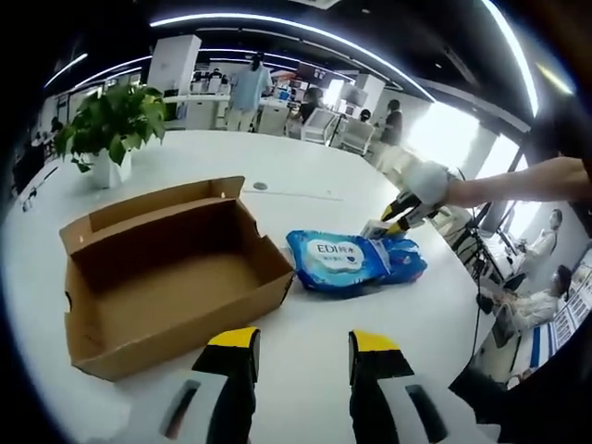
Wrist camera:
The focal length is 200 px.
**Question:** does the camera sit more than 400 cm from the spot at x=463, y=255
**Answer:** no

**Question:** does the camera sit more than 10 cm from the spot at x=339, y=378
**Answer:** yes

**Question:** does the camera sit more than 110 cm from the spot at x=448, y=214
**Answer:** yes

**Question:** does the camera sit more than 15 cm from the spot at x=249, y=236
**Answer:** yes

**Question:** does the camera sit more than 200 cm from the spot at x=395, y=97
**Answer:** yes

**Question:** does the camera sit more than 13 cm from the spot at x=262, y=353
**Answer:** yes

